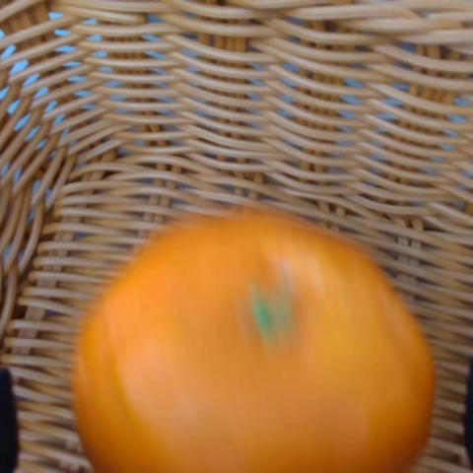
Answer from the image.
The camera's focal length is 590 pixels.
Operator: would 0.03 m of forward travel leave the gripper short of the tan basket at (x=73, y=123)
Answer yes or no.
Robot: Yes.
Operator: In the end effector's frame, what is the left/right and up/down move toward the tan basket at (x=73, y=123)? I need it in meters.
Robot: Approximately 0.045 m left and 0.041 m up.
